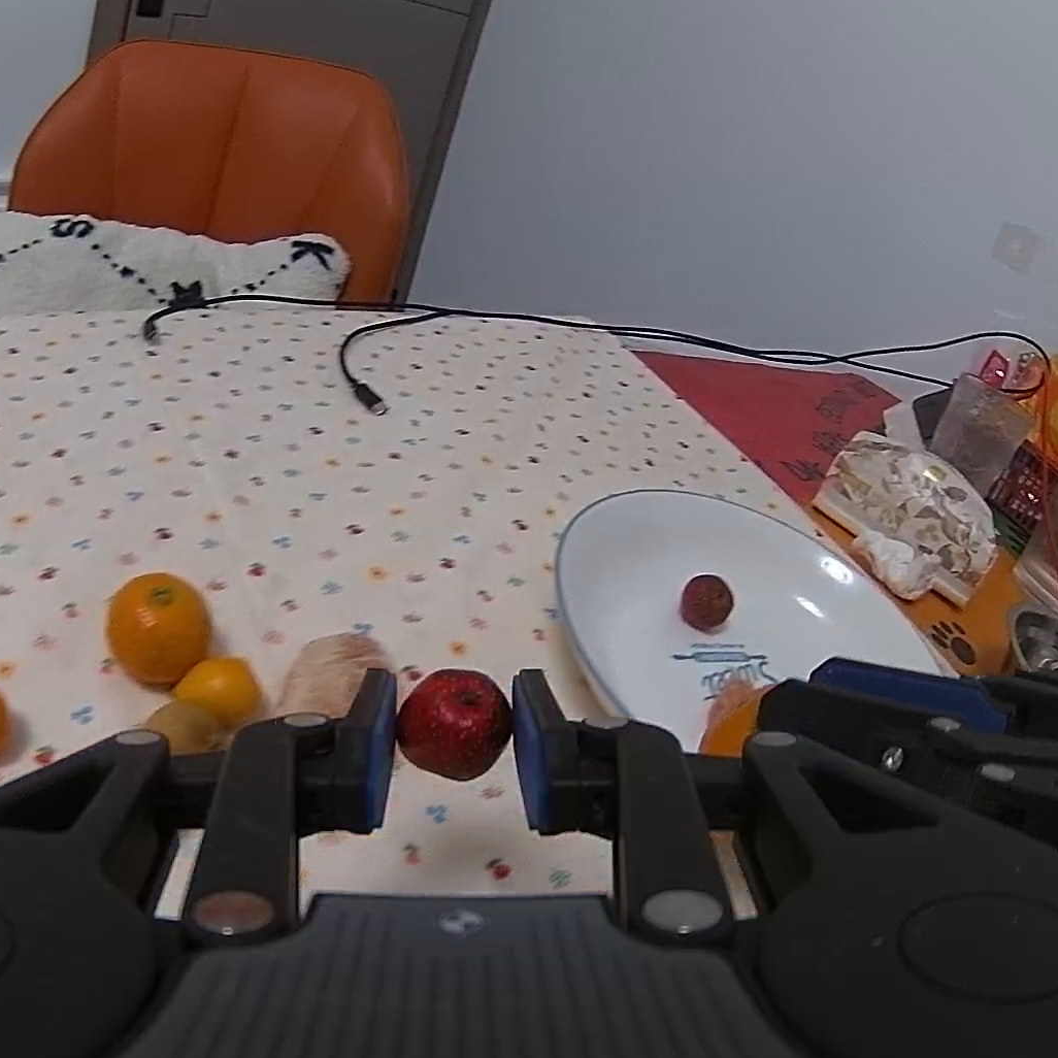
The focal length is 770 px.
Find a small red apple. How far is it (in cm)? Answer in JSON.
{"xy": [455, 723], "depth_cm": 14.1}
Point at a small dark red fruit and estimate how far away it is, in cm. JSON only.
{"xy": [705, 600], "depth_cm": 34.5}
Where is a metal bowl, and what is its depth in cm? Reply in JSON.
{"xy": [1055, 642], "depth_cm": 38.9}
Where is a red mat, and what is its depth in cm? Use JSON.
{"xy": [764, 394], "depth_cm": 69.5}
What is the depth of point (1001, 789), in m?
0.107
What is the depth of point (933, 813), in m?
0.069
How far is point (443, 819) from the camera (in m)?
0.242
